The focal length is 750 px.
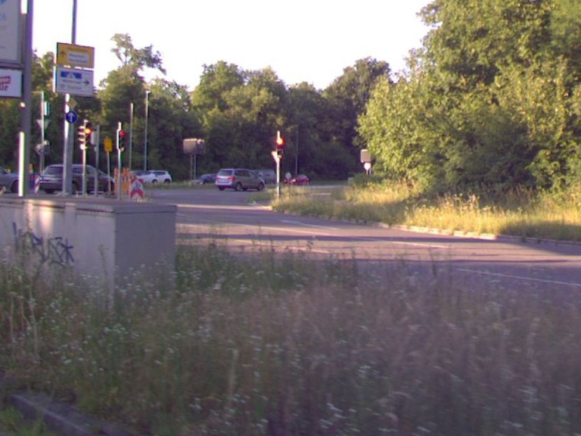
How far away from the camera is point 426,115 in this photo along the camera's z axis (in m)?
34.7

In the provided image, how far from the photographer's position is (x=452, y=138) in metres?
31.9

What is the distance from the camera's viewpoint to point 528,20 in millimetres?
38675

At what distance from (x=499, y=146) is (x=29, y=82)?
63.8 ft

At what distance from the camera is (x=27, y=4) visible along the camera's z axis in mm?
13864

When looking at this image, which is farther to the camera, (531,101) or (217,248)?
(531,101)

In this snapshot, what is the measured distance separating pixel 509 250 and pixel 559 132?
13.3 metres

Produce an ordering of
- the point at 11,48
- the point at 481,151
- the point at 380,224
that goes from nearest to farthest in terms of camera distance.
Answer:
the point at 11,48 → the point at 380,224 → the point at 481,151

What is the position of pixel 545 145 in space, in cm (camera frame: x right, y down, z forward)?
(954, -258, 2719)

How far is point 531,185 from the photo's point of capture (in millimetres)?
27371

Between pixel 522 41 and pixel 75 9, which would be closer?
pixel 522 41

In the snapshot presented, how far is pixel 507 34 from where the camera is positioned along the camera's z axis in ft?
106

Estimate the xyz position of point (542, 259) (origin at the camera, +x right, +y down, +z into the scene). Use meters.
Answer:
(4.82, 0.78, 14.04)

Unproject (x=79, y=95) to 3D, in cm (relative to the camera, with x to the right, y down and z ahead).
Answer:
(-956, -554, 3583)

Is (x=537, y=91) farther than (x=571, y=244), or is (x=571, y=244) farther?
(x=537, y=91)

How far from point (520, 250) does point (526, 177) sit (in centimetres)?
1229

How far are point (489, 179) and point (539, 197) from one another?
2.62 metres

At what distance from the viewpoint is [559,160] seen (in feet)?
90.4

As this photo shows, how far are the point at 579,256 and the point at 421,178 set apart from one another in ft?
61.9

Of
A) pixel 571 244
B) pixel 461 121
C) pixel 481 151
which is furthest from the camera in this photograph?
pixel 461 121

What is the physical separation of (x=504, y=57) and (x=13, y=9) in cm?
2454

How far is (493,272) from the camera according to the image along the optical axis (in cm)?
1150

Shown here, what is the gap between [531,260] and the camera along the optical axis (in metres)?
13.9
